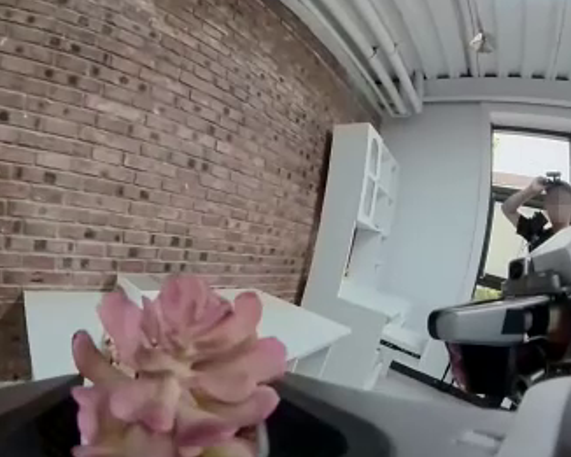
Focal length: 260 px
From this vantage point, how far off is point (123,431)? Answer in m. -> 0.054 m, roughly.
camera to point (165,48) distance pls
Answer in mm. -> Somewhere near 911 mm.
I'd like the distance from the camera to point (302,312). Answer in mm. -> Around 1330 mm.
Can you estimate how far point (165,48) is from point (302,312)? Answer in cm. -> 135.6 cm or so.
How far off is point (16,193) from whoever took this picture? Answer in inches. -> Around 20.6 in.
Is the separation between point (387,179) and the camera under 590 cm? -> Yes.
